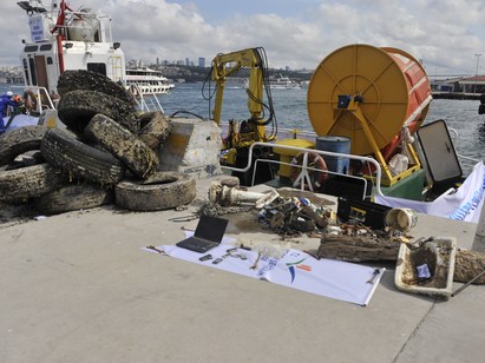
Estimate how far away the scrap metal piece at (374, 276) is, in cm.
378.2
